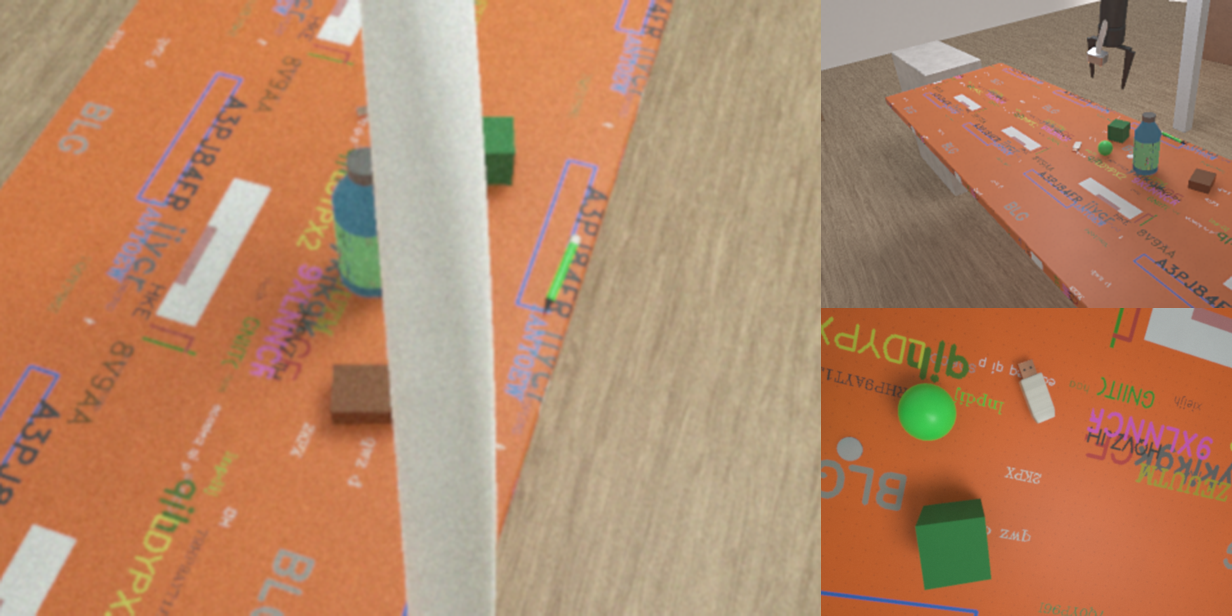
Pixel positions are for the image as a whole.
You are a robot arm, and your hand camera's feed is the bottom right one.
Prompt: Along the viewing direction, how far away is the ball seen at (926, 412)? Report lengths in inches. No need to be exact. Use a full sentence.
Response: The ball seen at (926, 412) appears at a camera distance of 8 inches.

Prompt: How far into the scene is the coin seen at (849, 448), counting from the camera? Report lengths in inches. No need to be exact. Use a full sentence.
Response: The coin seen at (849, 448) has a depth from the camera of 9 inches.

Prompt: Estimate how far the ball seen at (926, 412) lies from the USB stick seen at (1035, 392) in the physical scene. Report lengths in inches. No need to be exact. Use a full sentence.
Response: The vector from the USB stick seen at (1035, 392) to the ball seen at (926, 412) has a length of 3 inches.

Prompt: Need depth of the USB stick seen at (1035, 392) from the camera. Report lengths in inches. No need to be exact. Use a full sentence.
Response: Along the camera's viewing axis, the USB stick seen at (1035, 392) is 9 inches out.

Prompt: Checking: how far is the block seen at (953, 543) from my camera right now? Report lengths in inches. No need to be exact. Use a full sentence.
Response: The distance between the camera and the block seen at (953, 543) comes out to 8 inches.

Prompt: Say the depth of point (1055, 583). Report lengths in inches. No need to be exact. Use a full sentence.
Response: Measured from the camera, point (1055, 583) is 11 inches away.

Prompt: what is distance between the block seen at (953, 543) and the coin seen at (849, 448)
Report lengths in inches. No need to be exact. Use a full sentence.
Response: The vector from the block seen at (953, 543) to the coin seen at (849, 448) has a length of 4 inches.

